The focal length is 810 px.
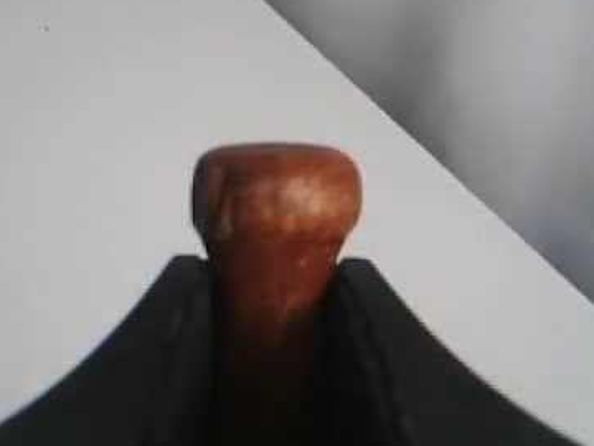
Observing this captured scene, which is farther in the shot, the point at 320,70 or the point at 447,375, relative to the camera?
the point at 320,70

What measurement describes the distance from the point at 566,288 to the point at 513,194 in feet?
0.45

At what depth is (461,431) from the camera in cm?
7.4

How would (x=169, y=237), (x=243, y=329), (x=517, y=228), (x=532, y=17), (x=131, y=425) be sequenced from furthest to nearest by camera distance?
1. (x=517, y=228)
2. (x=532, y=17)
3. (x=169, y=237)
4. (x=243, y=329)
5. (x=131, y=425)

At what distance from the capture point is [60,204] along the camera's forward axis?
50.1 cm

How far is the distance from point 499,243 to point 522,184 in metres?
0.11

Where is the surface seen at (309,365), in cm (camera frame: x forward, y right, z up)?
(8.7, 0.1, -1.5)

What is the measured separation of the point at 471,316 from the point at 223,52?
31.4 cm

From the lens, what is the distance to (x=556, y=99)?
0.58 m

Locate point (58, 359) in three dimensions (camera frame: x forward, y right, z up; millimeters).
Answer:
(416, -120, -68)

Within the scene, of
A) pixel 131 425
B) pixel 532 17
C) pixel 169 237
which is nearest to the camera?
pixel 131 425

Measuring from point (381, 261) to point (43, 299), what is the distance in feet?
0.66

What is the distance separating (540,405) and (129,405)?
1.307 feet

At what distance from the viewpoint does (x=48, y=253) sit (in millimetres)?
469

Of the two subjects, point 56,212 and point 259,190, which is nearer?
point 259,190

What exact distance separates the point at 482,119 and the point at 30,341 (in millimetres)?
382

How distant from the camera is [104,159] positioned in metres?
0.54

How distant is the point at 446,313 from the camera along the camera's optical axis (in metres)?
0.48

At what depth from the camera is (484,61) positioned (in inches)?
24.29

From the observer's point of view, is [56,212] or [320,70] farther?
[320,70]

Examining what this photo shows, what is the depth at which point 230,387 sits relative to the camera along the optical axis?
3.21 inches

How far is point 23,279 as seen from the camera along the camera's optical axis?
0.45 meters

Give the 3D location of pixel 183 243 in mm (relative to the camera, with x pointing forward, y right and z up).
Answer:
(492, -68, -12)
